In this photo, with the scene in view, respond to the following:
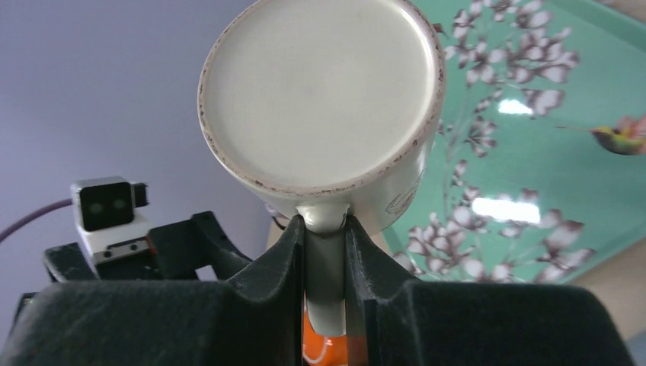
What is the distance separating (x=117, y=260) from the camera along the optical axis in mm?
278

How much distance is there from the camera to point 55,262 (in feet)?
0.763

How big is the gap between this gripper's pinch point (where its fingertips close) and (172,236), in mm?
213

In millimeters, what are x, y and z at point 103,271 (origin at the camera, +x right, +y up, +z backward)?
(-186, -69, -270)

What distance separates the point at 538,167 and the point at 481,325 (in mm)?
320

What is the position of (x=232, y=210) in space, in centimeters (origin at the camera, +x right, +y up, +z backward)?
(-20.9, -4.8, -71.8)

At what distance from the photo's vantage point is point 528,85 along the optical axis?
0.314 m

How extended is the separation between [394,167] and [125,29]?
2.130 ft

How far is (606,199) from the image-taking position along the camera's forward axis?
0.833 ft

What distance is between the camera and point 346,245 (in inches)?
4.44

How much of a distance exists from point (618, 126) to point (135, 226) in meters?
0.416

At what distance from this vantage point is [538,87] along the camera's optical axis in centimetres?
30.6

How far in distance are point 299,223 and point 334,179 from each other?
2.5 cm

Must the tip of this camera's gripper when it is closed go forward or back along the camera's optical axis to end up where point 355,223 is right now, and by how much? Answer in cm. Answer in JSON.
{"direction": "back", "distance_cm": 2.5}

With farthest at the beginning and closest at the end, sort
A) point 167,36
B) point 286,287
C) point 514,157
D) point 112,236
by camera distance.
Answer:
point 167,36, point 514,157, point 112,236, point 286,287

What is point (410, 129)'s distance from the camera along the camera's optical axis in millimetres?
111

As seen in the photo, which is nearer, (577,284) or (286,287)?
(286,287)

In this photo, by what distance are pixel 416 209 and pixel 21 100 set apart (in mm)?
619

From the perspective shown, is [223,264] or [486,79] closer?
[223,264]

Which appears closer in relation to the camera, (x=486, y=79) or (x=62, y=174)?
(x=486, y=79)

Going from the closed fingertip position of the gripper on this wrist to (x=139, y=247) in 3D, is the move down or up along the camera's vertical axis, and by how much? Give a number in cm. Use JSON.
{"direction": "down", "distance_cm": 3.7}

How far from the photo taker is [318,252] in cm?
12.2

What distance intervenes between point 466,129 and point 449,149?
0.093 ft

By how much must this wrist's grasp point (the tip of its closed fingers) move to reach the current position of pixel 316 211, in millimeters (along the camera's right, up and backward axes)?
(-3, 7, 33)

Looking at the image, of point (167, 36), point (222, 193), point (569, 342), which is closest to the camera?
point (569, 342)

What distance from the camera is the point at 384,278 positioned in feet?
0.259

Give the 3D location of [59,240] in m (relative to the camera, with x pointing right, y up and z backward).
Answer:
(-0.464, -0.089, -0.562)
